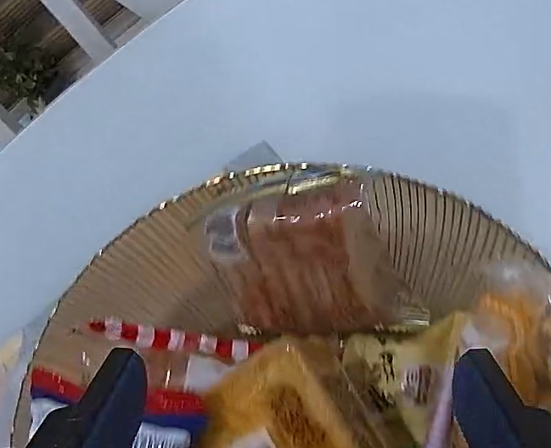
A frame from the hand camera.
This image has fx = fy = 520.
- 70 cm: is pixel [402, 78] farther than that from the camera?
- No
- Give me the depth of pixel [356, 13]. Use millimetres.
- About 341 mm.
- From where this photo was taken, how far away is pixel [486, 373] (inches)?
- It's roughly 3.9 in from the lens.
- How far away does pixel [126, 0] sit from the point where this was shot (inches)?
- Approximately 19.9 in.
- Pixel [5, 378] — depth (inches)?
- It's roughly 13.4 in from the lens.
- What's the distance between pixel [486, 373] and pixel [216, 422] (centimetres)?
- ~10.3 cm
